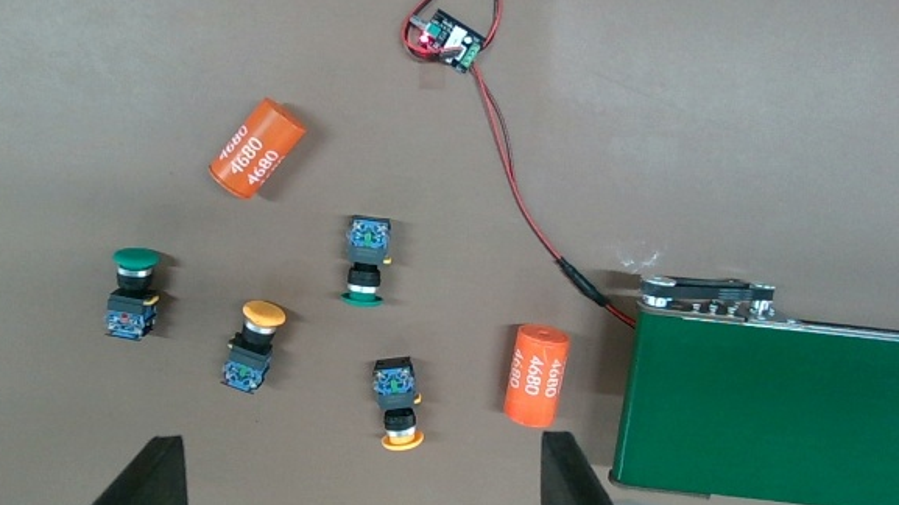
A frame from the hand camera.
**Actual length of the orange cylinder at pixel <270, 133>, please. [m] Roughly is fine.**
0.08 metres

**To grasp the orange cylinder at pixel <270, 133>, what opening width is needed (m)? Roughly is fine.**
0.04 metres

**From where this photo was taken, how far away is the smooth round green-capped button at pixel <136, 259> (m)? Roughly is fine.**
0.54 metres

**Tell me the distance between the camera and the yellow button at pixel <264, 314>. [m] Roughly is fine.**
0.54 metres

